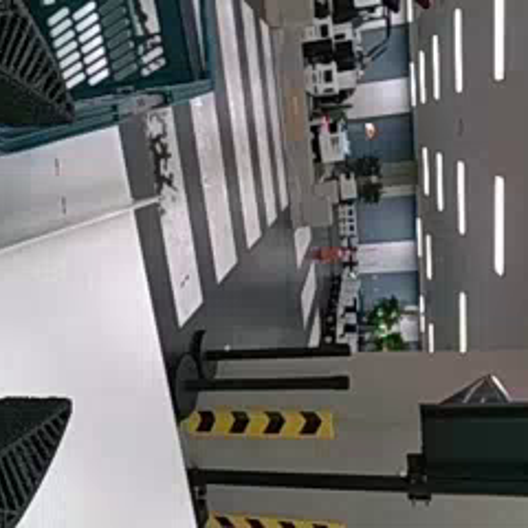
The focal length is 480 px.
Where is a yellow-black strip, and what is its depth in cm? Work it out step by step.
Location: (229, 423)
Edge pixels: (188, 423), (333, 426)
Span in the image = √((333 − 188)² + (426 − 423)²) = 145 px
Physical span ≈ 77.4 cm
Distance = focal length × physical span ÷ span in the image = 480 × 77.4 ÷ 145 = 256.2 cm
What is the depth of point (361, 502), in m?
2.45
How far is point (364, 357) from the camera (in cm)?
303.0
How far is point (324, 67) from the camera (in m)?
8.42
